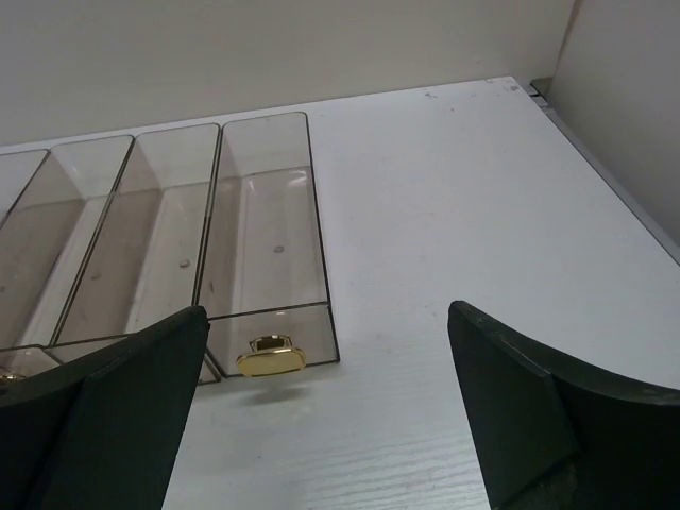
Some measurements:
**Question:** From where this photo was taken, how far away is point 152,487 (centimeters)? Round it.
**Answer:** about 10 centimeters

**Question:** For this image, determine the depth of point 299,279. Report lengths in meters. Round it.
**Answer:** about 0.33 meters

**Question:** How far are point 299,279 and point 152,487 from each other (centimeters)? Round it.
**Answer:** about 23 centimeters

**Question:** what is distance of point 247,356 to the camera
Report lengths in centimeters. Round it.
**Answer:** about 24 centimeters

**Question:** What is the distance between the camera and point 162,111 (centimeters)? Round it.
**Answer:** about 50 centimeters

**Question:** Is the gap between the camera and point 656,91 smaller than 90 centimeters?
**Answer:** yes

